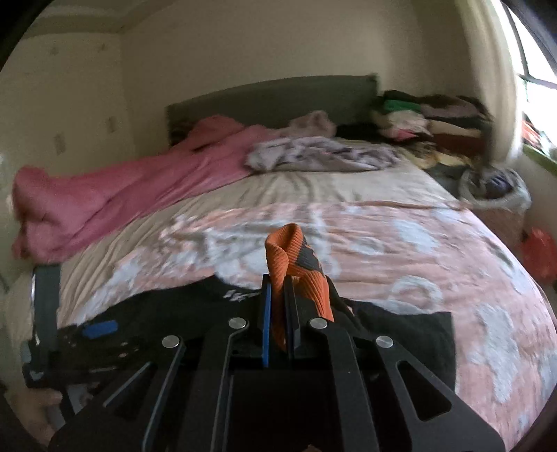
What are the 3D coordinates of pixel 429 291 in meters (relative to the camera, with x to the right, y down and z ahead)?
(0.240, 0.100, 0.263)

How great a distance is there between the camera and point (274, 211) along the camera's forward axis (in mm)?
572

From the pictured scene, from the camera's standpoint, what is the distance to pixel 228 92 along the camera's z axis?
67.66 inches

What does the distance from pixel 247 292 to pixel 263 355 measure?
26.7 centimetres

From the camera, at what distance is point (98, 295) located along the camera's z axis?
1.080 ft

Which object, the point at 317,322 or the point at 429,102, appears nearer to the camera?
the point at 317,322

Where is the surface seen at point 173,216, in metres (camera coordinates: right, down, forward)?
(-0.353, -0.041, 0.673)

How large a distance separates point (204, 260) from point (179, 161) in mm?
679

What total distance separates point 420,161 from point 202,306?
1.499 meters

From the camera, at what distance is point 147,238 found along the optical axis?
54.7 centimetres

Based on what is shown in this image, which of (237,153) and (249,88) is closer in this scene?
(237,153)

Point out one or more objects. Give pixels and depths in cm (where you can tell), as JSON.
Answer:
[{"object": "black shirt", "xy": [400, 334]}, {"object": "bag", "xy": [494, 188]}, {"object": "grey headboard", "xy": [272, 97], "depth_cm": 165.2}]

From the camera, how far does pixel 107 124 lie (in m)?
1.682

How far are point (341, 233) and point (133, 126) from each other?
287.2cm

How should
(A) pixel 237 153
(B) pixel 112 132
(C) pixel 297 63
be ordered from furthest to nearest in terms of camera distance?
(B) pixel 112 132 > (C) pixel 297 63 > (A) pixel 237 153

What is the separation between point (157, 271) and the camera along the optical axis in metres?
0.404

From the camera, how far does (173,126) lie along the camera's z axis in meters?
1.831

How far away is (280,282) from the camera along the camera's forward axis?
0.358 feet
